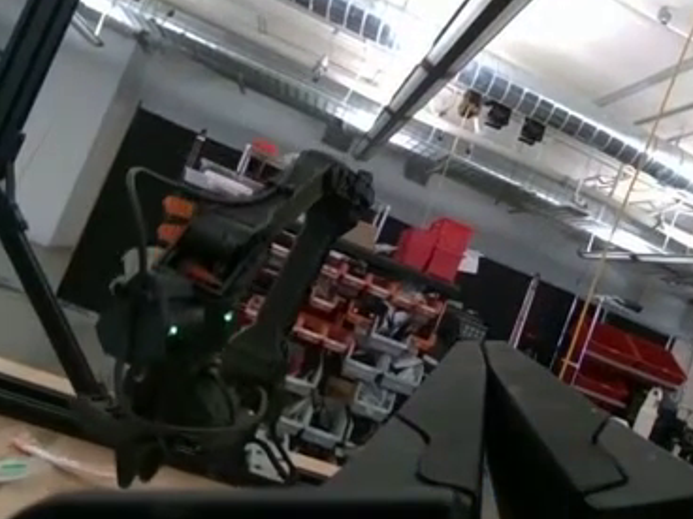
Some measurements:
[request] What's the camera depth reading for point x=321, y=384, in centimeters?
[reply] ~241 centimeters
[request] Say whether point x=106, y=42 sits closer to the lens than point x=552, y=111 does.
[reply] Nope
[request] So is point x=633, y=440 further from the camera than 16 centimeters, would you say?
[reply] Nope
